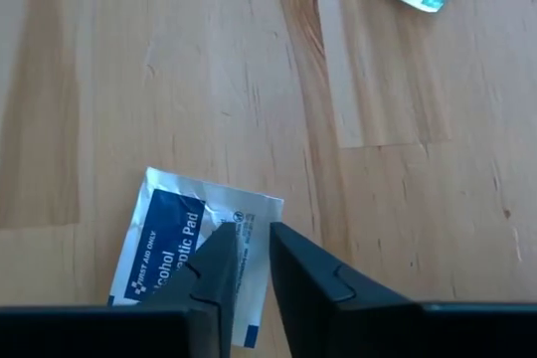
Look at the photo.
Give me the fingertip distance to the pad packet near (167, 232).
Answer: 3 cm
